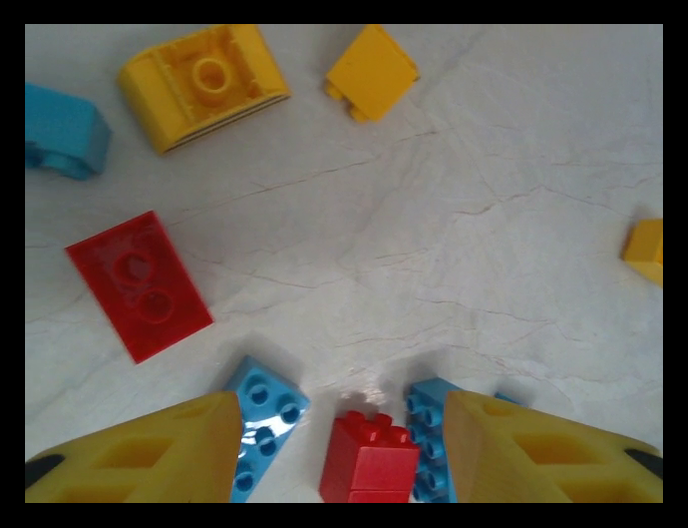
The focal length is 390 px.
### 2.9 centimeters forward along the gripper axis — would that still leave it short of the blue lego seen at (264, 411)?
yes

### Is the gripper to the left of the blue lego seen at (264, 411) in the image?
no

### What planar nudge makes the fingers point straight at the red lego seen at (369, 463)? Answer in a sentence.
The gripper is lined up with the red lego seen at (369, 463) once it moves 1.3 centimeters to the right and 7.9 centimeters down.

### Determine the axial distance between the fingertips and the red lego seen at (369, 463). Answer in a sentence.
In the pointing direction, the distance still to close between the jaws and the red lego seen at (369, 463) is 4.6 centimeters.

